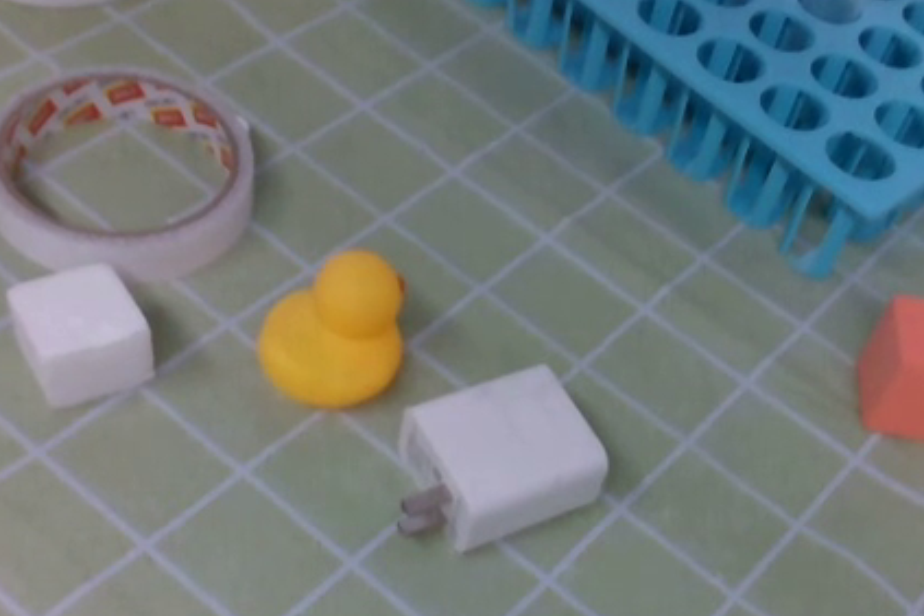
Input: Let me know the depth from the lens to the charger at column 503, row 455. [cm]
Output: 41.8
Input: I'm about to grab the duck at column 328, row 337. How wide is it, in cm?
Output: 5.5
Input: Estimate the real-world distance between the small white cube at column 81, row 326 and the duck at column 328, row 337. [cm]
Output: 7.7
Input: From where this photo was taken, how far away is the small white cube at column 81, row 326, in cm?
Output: 41.8
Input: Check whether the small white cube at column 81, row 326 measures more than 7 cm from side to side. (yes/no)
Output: no
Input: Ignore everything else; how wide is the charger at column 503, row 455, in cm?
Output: 5.8
